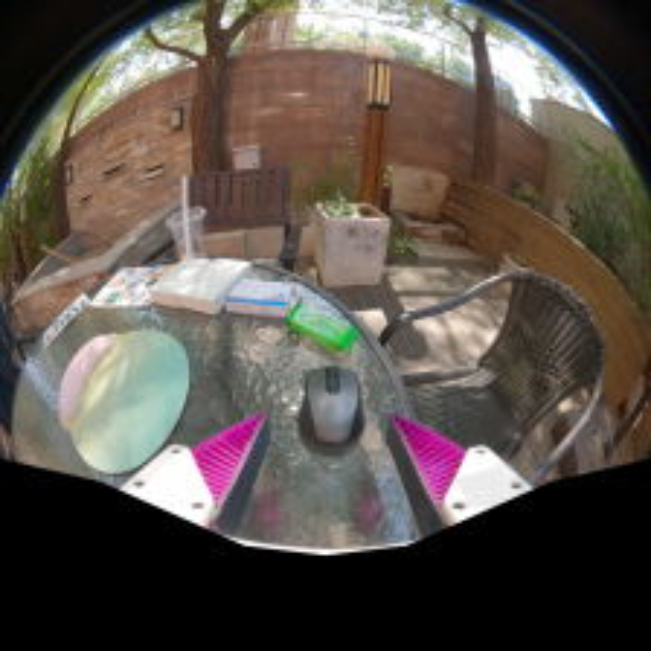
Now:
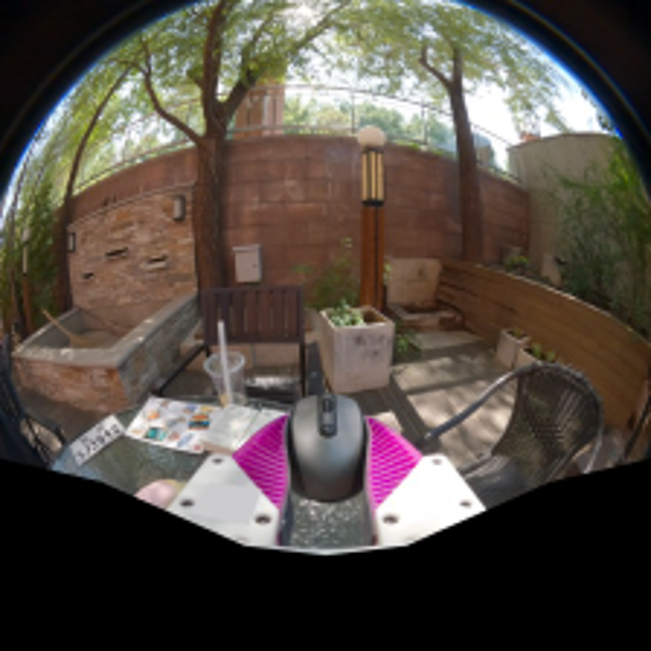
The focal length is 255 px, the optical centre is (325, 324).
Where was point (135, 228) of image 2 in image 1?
[132, 143]
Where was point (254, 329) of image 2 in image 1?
[239, 211]
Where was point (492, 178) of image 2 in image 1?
[512, 117]
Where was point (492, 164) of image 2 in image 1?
[514, 107]
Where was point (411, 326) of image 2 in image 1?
[412, 233]
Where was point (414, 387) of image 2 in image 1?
[407, 290]
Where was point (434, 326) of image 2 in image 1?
[436, 238]
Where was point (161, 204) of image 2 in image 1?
[159, 118]
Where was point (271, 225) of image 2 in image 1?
[273, 126]
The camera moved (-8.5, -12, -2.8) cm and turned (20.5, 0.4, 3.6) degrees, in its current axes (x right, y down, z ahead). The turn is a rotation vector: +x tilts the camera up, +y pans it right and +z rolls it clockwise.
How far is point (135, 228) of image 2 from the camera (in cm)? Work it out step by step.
Match in image 1: (132, 143)
Lens distortion: too large to triangulate
Depth by eye: about 243.5 cm
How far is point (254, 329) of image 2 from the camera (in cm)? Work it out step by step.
Match in image 1: (239, 211)
Lens distortion: too large to triangulate
Depth by eye: about 115.2 cm
